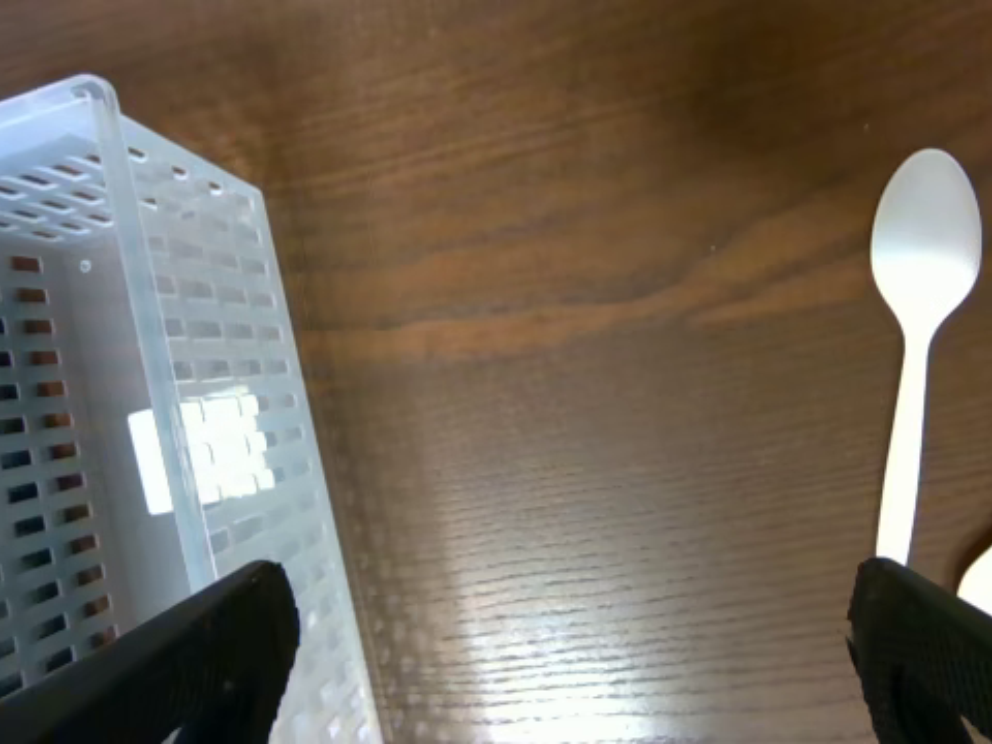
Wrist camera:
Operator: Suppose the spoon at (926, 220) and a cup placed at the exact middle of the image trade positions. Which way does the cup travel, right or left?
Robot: Right
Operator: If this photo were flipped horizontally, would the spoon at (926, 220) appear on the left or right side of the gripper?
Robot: Left
